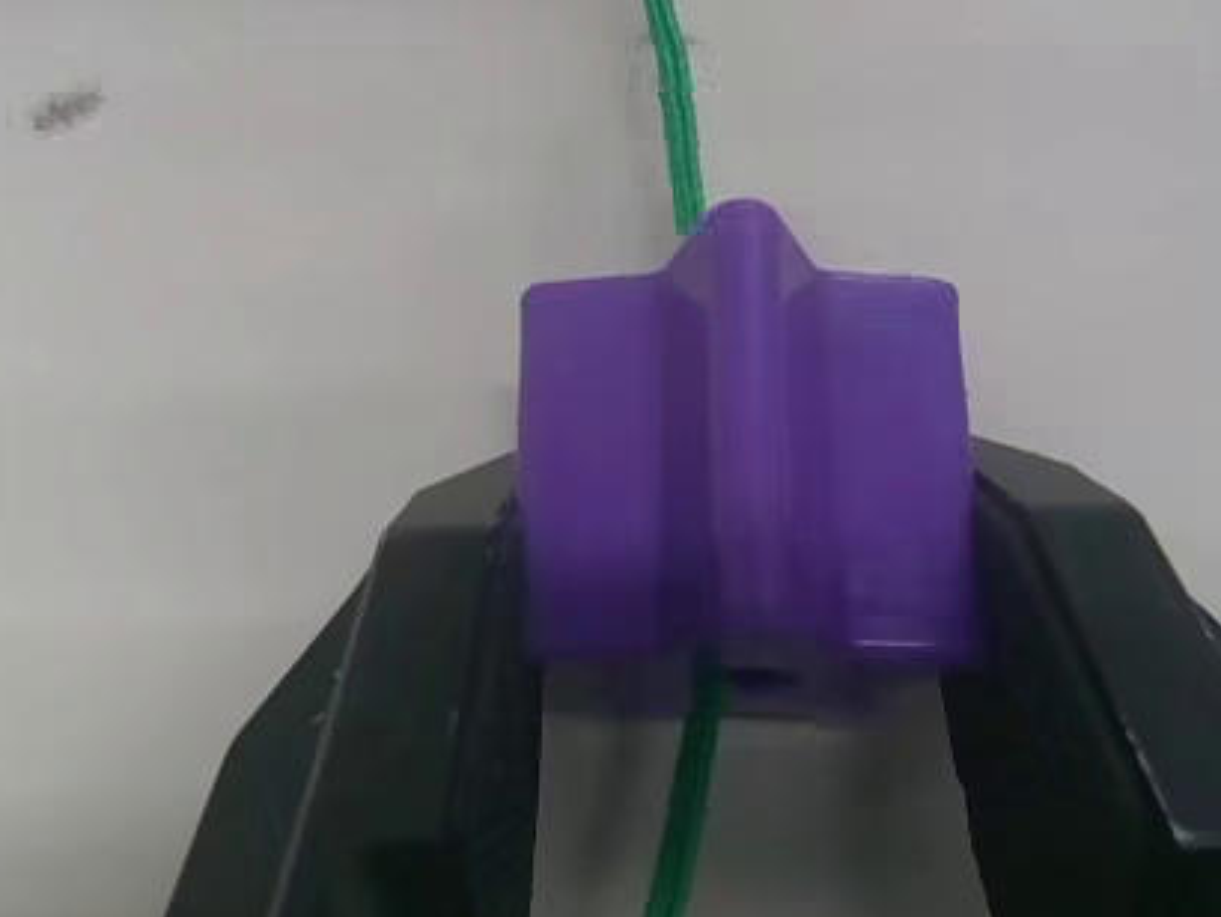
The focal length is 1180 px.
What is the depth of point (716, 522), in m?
0.074
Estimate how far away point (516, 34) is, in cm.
12.2
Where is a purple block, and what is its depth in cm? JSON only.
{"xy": [748, 474], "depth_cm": 7.4}
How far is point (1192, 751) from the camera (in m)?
0.060
